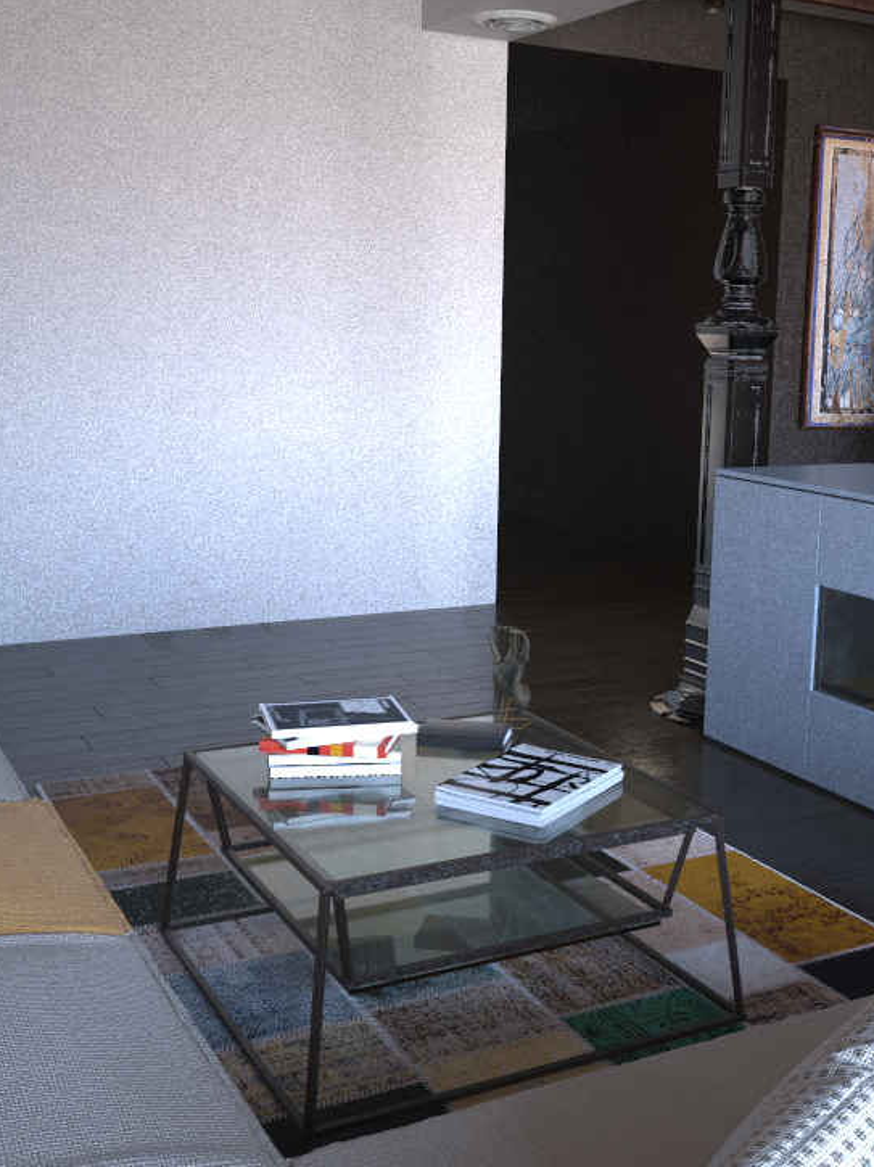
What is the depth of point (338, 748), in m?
2.743
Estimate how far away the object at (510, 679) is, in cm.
304.3
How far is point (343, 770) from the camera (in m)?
2.773
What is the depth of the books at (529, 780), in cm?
262.9
